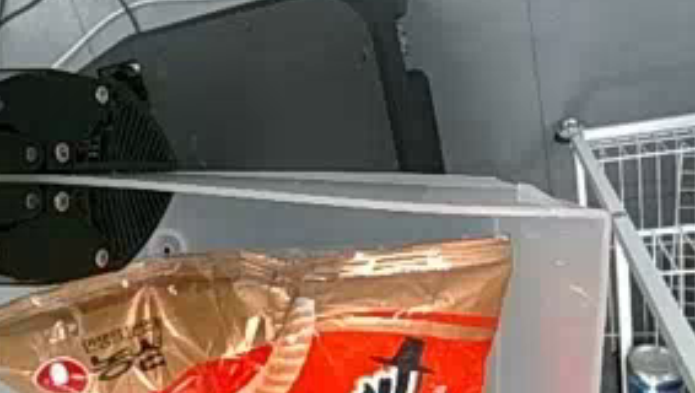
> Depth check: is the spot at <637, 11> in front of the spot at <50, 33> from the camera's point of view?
yes
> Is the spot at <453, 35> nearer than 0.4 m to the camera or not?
no
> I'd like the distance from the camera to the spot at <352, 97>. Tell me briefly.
Looking through the camera, the spot at <352, 97> is about 0.61 m away.
